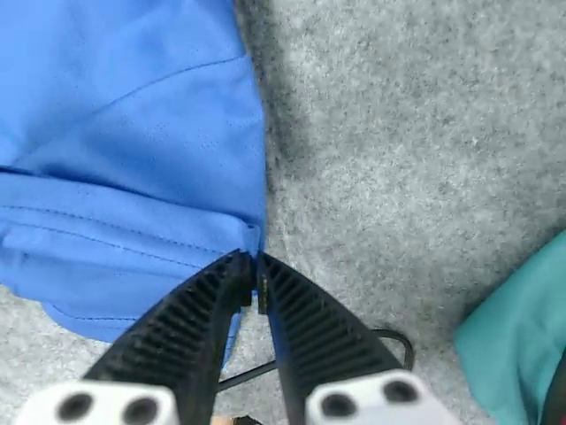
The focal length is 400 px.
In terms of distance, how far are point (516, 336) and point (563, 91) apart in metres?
0.10

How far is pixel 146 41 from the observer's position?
15.0cm

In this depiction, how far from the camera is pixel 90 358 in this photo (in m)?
0.21

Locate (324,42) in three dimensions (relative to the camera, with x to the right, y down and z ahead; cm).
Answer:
(1.7, -6.2, 15.1)

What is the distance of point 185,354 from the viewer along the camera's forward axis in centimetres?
8.9

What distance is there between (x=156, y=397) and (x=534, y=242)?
0.16m

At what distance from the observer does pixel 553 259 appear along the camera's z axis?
16.6cm

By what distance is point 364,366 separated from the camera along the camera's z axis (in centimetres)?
8.6

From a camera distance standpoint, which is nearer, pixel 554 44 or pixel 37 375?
pixel 554 44

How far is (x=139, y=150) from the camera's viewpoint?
16.4 centimetres

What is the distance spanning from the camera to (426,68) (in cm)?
15.2

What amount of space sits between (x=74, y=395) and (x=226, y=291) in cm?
4.5

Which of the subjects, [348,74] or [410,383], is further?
[348,74]

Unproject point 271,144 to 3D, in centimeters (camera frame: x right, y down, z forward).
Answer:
(-0.3, -2.6, 16.7)

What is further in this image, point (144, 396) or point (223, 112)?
point (223, 112)

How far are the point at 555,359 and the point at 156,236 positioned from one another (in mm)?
181

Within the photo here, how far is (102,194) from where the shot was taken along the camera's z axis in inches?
6.60

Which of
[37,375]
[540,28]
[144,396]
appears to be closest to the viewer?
[144,396]

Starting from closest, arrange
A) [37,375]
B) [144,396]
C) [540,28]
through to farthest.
[144,396]
[540,28]
[37,375]

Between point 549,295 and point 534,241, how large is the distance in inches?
0.91

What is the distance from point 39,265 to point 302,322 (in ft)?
0.44

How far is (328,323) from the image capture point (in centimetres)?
9.8

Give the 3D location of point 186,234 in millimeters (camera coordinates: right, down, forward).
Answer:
(-39, 12, 170)
